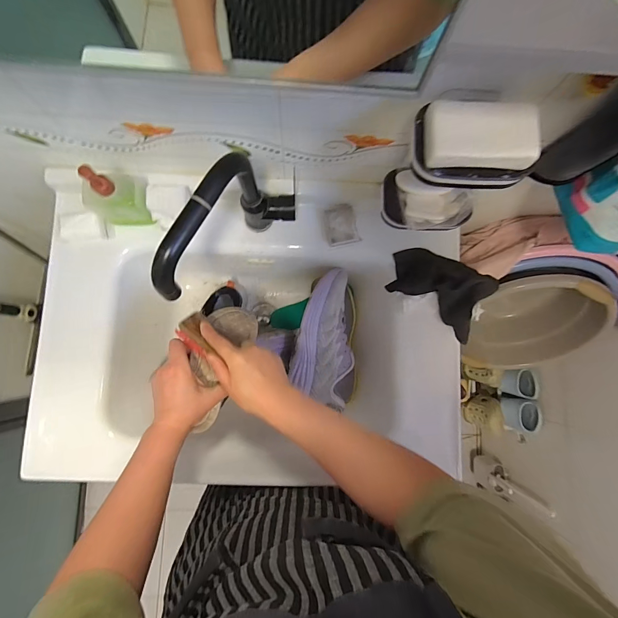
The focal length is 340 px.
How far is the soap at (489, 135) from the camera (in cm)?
34.9
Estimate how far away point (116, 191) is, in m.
0.484
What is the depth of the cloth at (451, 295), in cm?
56.3
